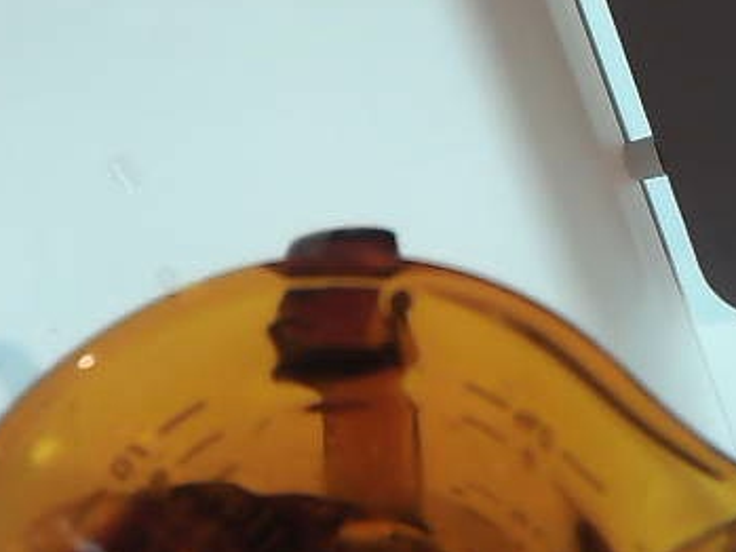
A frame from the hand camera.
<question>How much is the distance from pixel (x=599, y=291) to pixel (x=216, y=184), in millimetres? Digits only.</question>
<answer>240</answer>
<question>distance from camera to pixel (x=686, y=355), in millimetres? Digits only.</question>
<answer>541</answer>
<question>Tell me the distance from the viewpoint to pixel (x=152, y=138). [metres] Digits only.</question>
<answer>0.300</answer>
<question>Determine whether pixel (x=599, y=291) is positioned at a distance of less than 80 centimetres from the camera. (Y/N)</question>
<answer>Y</answer>
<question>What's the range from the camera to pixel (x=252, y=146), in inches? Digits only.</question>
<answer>13.0</answer>
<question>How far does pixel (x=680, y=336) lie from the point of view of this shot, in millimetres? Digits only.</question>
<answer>541</answer>
